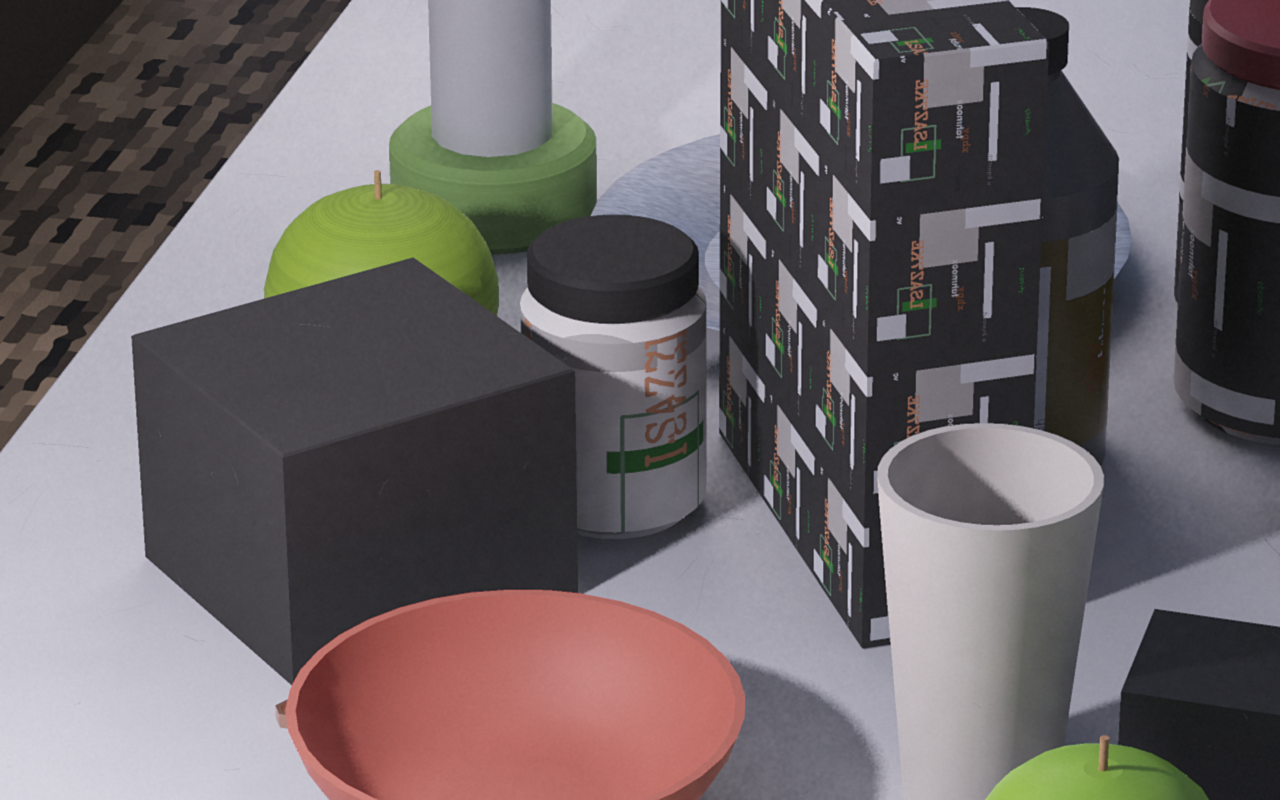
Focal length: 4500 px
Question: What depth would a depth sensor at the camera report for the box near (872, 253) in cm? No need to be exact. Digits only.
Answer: 138

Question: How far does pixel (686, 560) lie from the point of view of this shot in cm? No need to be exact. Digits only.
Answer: 150

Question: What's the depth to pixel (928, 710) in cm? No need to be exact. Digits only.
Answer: 133

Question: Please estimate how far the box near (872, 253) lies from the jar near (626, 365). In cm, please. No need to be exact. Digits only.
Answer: 13

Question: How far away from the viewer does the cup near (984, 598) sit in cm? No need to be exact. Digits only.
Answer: 130

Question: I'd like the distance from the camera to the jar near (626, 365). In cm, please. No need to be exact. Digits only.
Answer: 148

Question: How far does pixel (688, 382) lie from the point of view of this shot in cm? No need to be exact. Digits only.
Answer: 149

